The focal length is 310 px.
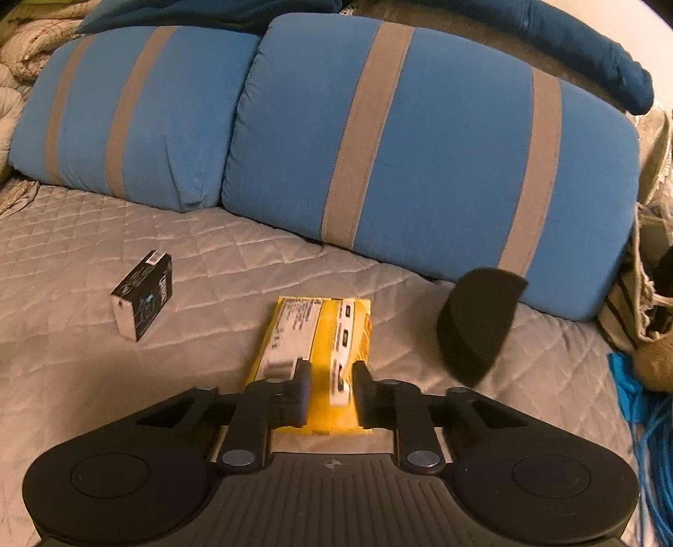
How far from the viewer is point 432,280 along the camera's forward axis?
374mm

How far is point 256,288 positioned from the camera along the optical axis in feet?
1.055

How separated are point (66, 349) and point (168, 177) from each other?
0.289 m

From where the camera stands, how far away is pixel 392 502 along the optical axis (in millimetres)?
45

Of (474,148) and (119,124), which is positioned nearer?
(474,148)

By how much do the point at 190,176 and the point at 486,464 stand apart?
456 millimetres

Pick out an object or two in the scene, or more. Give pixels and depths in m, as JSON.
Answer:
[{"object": "yellow packet", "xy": [316, 332], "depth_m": 0.222}]

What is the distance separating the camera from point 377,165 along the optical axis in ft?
1.106

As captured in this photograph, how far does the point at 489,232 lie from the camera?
331 mm

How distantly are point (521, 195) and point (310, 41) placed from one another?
1.073ft

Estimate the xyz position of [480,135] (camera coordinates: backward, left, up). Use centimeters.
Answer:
(-29.9, -16.9, 17.9)

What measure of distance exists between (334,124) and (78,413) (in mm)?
383

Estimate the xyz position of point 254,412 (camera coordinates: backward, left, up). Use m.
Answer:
(-0.077, 0.020, -0.031)

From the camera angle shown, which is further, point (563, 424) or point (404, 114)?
point (404, 114)

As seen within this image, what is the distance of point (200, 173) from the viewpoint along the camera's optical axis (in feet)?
1.298

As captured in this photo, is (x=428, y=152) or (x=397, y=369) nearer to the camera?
(x=397, y=369)

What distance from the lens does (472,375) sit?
0.237 m

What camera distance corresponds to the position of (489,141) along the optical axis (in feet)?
0.979
